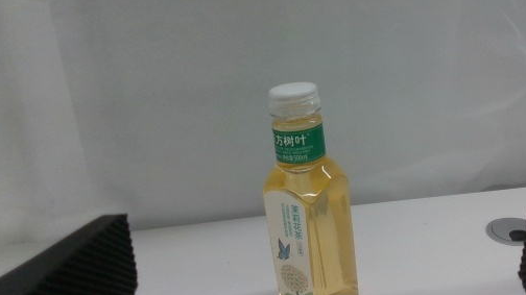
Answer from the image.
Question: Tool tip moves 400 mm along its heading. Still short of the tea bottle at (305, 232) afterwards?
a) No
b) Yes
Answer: a)

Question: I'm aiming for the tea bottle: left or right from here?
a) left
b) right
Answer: a)

